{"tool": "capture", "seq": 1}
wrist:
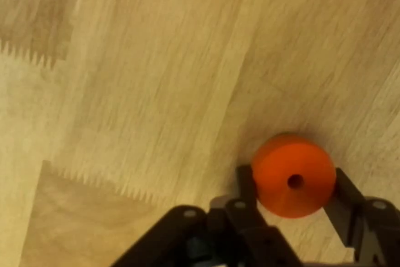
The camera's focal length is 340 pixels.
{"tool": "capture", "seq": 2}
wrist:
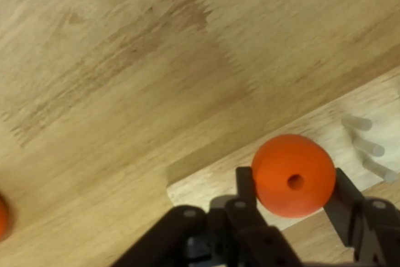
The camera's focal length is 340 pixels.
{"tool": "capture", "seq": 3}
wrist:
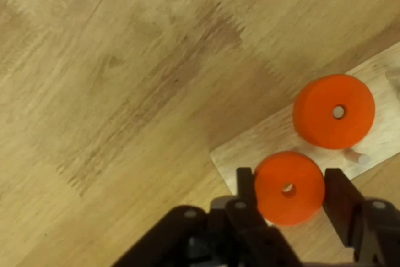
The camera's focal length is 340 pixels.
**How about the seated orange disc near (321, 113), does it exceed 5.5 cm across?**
No

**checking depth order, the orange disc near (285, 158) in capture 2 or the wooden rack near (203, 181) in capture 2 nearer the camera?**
The orange disc

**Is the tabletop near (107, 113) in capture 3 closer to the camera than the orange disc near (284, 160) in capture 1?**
No

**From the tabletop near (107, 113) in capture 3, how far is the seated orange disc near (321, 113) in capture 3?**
Approx. 11.9 cm

